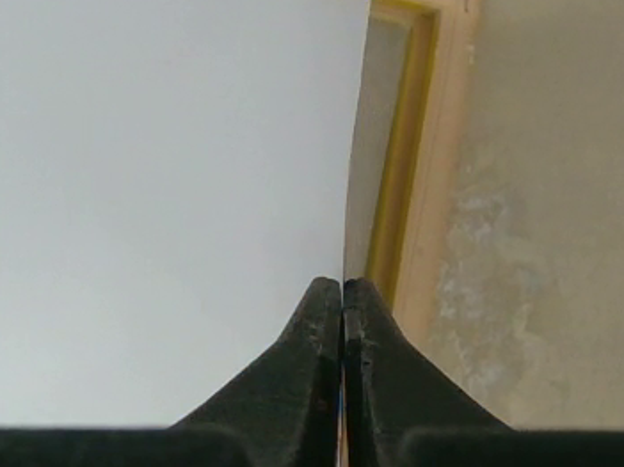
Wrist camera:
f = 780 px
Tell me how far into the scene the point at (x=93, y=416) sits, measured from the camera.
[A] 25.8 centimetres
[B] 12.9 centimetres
[A] 25.8 centimetres
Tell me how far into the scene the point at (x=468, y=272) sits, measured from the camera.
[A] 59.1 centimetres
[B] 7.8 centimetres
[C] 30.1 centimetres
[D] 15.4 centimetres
[C] 30.1 centimetres
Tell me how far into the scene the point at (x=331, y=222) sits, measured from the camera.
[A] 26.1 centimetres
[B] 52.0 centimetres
[A] 26.1 centimetres
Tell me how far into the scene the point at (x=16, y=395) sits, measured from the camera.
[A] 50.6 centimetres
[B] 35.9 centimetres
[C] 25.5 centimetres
[C] 25.5 centimetres
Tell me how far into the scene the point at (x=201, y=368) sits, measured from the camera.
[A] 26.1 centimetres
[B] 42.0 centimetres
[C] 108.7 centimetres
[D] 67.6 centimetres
[A] 26.1 centimetres
